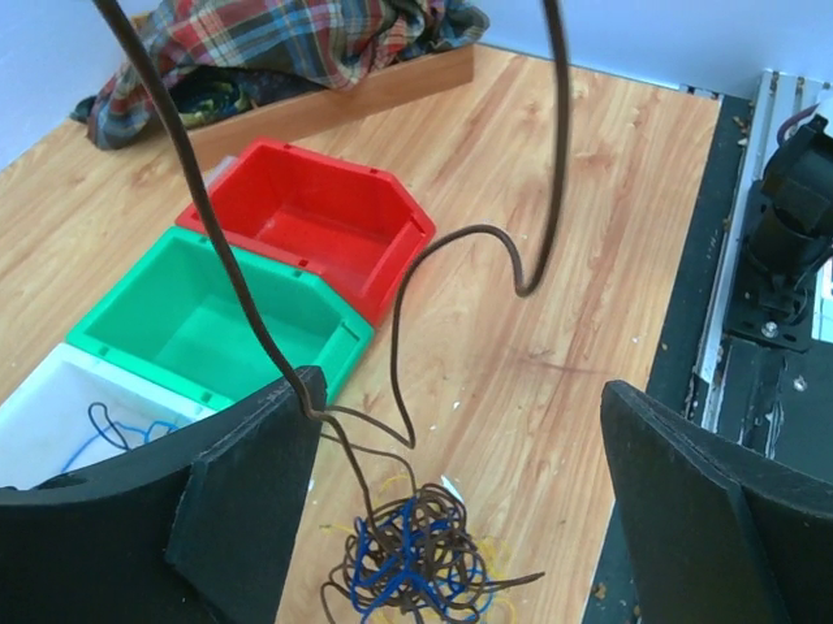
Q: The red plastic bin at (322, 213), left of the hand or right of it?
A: Left.
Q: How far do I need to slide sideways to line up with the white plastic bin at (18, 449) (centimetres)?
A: Left 30.4 centimeters.
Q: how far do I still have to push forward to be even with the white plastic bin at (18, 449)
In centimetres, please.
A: 8.7 centimeters.
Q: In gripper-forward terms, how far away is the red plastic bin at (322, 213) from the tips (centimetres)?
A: 34.6 centimeters.
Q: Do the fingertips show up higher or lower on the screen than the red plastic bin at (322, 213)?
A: Lower.
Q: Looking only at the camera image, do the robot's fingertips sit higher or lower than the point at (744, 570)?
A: Higher.
